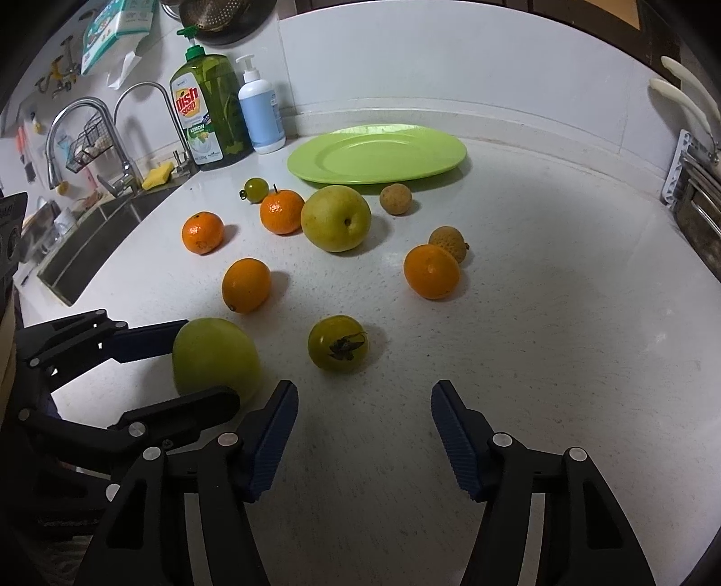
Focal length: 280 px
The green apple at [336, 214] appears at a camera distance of 17.6 cm.
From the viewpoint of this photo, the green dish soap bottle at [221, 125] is 34.1 cm away.
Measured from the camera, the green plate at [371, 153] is 32.3 cm away.
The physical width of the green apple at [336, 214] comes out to 4.7 cm.
